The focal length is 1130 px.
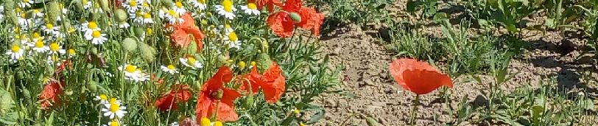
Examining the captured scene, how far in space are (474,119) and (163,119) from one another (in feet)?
2.97

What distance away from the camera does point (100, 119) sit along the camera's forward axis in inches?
103

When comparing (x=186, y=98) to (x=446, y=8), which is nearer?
(x=186, y=98)

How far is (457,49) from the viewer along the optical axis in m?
3.47

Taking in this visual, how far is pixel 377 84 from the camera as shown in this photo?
345 cm

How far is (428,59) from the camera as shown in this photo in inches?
137

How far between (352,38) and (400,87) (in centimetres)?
36

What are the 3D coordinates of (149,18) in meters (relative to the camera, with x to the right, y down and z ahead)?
(-0.40, -0.12, 3.02)

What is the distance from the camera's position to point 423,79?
8.20 feet

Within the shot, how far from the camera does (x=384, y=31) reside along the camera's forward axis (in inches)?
148

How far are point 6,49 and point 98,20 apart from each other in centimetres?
34

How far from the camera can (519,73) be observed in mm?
3421

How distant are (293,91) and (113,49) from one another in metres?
0.64

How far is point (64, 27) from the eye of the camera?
9.32 feet

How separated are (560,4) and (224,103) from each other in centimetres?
144

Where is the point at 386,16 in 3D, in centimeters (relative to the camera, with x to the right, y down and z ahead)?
(28, -15, 373)

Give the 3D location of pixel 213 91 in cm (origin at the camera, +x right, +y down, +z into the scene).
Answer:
(-20, 7, 259)

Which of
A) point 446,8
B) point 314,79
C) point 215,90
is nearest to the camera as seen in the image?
point 215,90

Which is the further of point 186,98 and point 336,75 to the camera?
point 336,75

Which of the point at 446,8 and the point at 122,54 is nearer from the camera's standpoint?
the point at 122,54

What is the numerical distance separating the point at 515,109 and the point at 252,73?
856 mm

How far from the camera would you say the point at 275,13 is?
10.6 ft

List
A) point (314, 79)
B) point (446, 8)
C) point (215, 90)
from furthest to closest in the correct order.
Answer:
point (446, 8) > point (314, 79) > point (215, 90)
